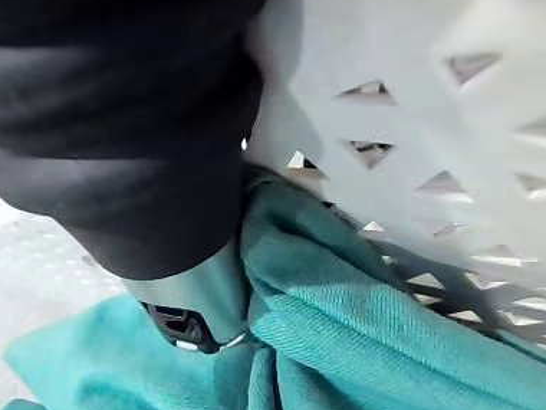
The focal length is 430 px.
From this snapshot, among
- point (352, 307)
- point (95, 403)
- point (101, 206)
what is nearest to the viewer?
point (101, 206)

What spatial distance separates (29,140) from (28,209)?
0.042 feet

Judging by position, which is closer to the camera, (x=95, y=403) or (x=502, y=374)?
(x=502, y=374)

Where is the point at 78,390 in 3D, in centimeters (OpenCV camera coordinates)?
(-5.1, 4.8, 11.0)

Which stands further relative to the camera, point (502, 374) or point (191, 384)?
point (191, 384)

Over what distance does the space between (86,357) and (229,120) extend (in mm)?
87

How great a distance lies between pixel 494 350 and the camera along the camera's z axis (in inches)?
3.04

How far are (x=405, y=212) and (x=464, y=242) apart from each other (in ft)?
0.037

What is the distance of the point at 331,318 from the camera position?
80 millimetres

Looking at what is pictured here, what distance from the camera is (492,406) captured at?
0.251 ft

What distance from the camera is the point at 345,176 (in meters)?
0.075

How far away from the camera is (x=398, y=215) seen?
7.7 centimetres

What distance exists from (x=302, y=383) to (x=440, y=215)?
0.041 metres

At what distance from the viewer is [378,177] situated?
2.79 inches

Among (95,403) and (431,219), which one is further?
(95,403)

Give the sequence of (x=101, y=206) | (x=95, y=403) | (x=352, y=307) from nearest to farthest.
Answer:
(x=101, y=206) < (x=352, y=307) < (x=95, y=403)

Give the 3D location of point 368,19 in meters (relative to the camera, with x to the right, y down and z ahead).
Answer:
(0.011, -0.021, 0.050)

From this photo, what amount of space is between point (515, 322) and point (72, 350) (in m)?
0.108

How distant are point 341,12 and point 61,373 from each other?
0.115m

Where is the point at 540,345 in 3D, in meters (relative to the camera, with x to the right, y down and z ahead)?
(0.053, 0.028, 0.087)

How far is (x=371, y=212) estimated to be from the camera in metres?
0.080

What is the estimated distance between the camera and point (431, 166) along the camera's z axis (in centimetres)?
6.2

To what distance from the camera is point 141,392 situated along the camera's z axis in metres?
0.103
